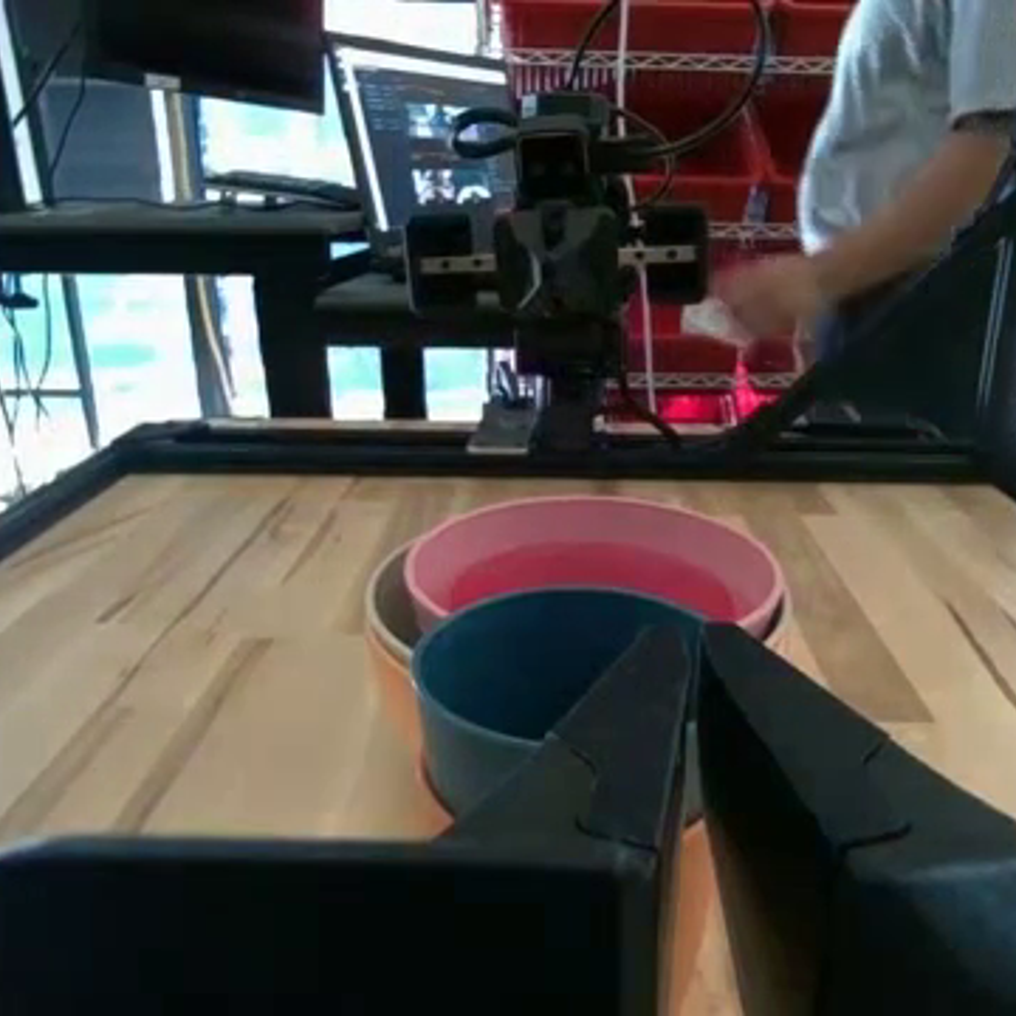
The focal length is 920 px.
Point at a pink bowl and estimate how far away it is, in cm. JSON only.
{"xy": [548, 540], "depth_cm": 43.7}
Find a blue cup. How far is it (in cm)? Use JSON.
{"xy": [517, 653], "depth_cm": 25.2}
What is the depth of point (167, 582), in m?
0.555
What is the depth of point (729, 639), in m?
0.100
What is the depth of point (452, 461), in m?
0.771
